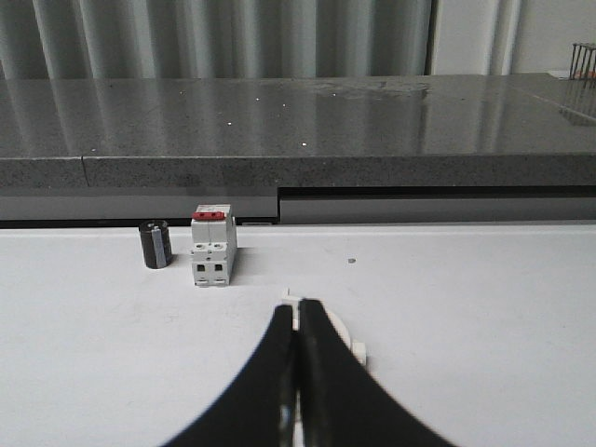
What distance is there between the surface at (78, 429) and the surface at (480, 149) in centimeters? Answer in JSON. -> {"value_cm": 48.4}
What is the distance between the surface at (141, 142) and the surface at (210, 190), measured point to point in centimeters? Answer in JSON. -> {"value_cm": 12.1}
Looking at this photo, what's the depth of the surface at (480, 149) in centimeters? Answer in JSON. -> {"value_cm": 54.1}
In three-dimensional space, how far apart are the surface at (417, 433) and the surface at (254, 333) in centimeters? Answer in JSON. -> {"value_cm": 35.2}
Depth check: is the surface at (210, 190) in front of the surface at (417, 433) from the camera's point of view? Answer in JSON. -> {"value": false}
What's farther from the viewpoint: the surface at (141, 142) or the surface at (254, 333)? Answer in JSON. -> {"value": "surface at (141, 142)"}
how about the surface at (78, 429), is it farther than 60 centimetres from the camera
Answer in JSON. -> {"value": false}
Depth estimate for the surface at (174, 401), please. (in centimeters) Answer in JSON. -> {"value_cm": 33.7}
